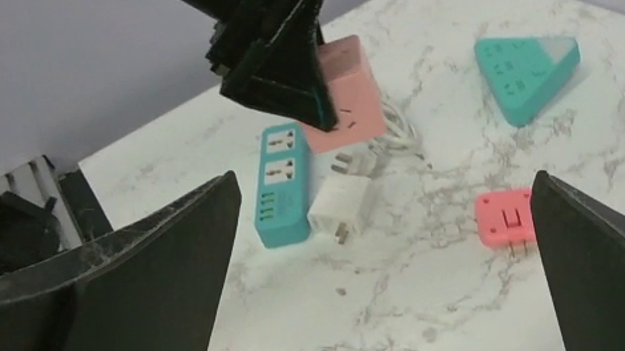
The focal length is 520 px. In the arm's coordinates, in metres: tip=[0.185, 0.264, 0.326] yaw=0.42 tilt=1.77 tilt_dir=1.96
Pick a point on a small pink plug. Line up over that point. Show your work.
Small pink plug: pixel (503, 213)
Spot straight below the gripper: below the picture
Offset right in the picture ≈ 0.069 m
Offset up in the picture ≈ 0.232 m
Picture right, in the arm's axes = (cos(yaw), sin(yaw)) = (cos(0.42), sin(0.42)) = (0.913, 0.408)
Picture up, in the arm's axes = (-sin(yaw), cos(yaw)) = (-0.408, 0.913)
Move = offset right * picture right + offset up * picture up = 0.069 * (0.913, 0.408) + 0.232 * (-0.408, 0.913) = (-0.032, 0.240) m
New position = tip + move = (0.185, 0.264) + (-0.032, 0.240) = (0.153, 0.504) m
Distance to move = sqrt((-0.032)^2 + 0.240^2) = 0.242 m
Lined up before moving (within 0.02 m)? 0.242 >= 0.02, so no
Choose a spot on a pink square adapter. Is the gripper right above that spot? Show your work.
Pink square adapter: pixel (355, 93)
Spot straight below the gripper: below the picture
Offset right in the picture ≈ -0.037 m
Offset up in the picture ≈ 0.192 m
Picture right, in the arm's axes = (cos(yaw), sin(yaw)) = (cos(0.42), sin(0.42)) = (0.913, 0.408)
Picture up, in the arm's axes = (-sin(yaw), cos(yaw)) = (-0.408, 0.913)
Move = offset right * picture right + offset up * picture up = -0.037 * (0.913, 0.408) + 0.192 * (-0.408, 0.913) = (-0.112, 0.160) m
New position = tip + move = (0.185, 0.264) + (-0.112, 0.160) = (0.073, 0.424) m
Distance to move = sqrt((-0.112)^2 + 0.160^2) = 0.195 m
Lined up (within 0.02 m)? 0.195 >= 0.02, so no
